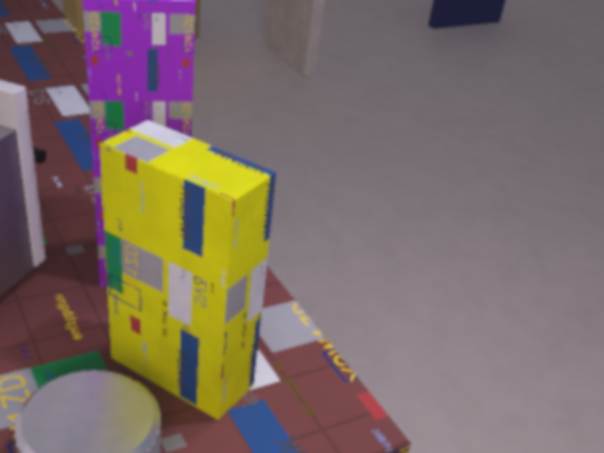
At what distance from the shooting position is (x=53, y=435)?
1.378ft

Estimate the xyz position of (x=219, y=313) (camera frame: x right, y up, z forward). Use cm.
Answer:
(-4.9, -5.1, 44.3)

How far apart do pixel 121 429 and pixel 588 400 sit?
4.650ft

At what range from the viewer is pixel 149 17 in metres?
0.487

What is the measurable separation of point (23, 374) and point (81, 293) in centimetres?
9.5

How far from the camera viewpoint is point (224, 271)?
42.6 cm

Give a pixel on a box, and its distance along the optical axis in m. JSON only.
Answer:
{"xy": [186, 262], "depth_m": 0.439}

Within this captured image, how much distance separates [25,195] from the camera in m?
0.548

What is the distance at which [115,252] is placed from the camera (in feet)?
1.548

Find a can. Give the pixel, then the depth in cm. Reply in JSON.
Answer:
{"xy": [88, 438], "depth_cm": 42.1}

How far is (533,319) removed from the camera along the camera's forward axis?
184.3 cm

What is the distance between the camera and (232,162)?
0.433 metres

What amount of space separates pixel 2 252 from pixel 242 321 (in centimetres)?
19.9

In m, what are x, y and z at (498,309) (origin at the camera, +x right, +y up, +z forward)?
(0.480, -0.205, 1.861)

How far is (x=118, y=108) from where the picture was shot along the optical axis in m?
0.516

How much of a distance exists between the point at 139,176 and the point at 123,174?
13 mm
